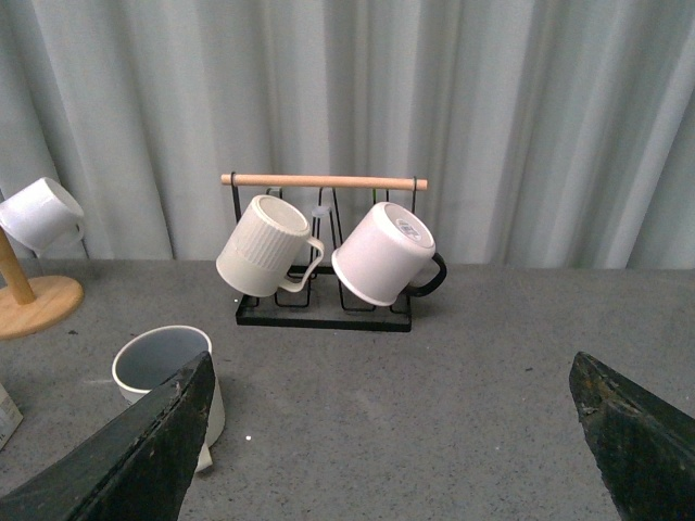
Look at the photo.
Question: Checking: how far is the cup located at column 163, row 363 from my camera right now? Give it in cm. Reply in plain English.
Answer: The camera's distance to the cup located at column 163, row 363 comes out to 41.4 cm.

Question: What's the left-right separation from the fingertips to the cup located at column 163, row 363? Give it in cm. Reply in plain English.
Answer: To line the gripper up with the cup located at column 163, row 363, it needs to move 18.6 cm left.

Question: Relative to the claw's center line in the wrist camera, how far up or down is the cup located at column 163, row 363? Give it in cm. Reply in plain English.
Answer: The TCP, moving up or down in the tool frame to center on the cup located at column 163, row 363, needs to go 21.9 cm down.

